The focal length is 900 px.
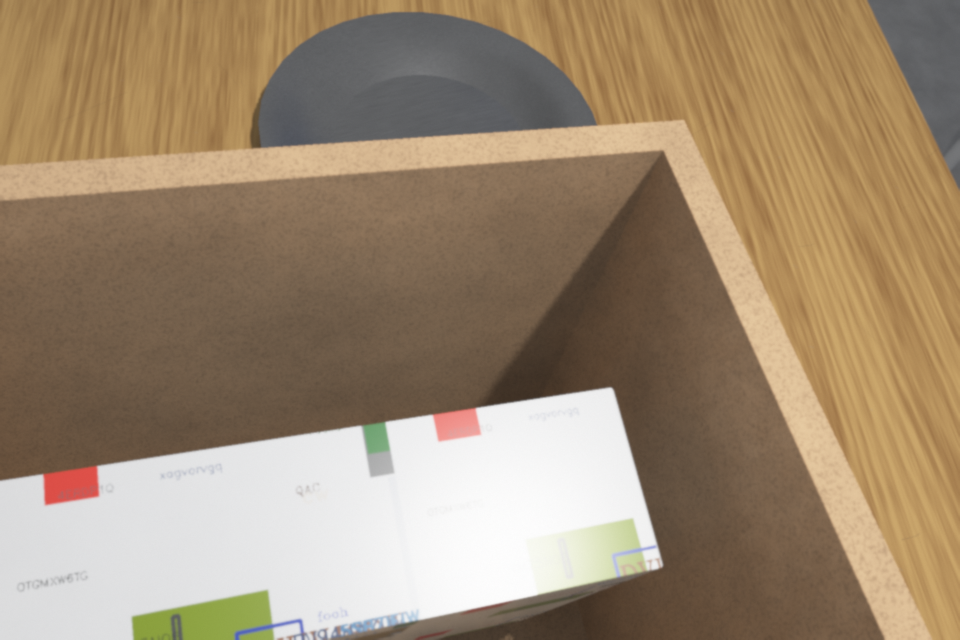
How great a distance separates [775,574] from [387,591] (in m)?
0.114

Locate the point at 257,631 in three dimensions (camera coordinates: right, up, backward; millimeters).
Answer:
(-60, -84, -243)

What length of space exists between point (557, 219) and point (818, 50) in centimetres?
48.3

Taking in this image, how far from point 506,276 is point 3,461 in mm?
221

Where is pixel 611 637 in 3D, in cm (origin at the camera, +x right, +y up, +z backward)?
(5.8, -14.0, -39.6)

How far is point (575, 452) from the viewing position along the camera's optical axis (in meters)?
0.282

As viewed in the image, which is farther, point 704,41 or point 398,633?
point 704,41

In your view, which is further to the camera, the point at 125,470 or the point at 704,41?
the point at 704,41

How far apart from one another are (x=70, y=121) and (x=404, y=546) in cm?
40.4

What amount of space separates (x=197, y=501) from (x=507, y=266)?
14.2cm

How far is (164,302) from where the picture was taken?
0.303 meters

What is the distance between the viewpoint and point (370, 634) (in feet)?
0.880

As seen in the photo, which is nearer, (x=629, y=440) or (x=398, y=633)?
(x=398, y=633)

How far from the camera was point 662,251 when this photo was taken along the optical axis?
0.308 m

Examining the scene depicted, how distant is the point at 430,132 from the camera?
0.580 m

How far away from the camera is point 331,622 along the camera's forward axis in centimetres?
24.7

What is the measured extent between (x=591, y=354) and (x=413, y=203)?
4.88 inches

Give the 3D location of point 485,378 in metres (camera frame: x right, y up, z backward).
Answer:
(0.003, -0.027, -0.415)

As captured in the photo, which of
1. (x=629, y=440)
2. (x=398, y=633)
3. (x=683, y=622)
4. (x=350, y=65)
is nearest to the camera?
(x=398, y=633)

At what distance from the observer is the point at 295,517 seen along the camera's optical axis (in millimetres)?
257

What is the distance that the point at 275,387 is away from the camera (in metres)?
0.373

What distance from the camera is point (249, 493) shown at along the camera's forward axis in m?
0.257

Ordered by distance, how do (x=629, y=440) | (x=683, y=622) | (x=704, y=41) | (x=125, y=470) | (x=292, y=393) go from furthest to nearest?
(x=704, y=41)
(x=292, y=393)
(x=629, y=440)
(x=683, y=622)
(x=125, y=470)
